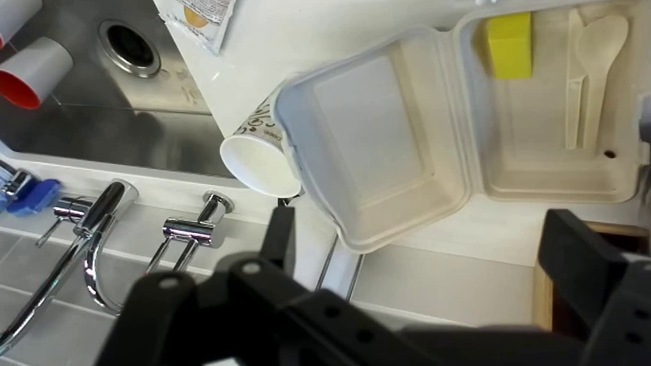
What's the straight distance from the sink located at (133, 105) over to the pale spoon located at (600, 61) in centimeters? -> approx. 114.5 centimetres
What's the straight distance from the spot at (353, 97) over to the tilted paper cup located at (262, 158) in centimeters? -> approx. 10.4 centimetres
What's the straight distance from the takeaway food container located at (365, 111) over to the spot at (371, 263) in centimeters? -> approx. 33.9 centimetres
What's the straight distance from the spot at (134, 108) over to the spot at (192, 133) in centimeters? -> approx. 24.4 centimetres
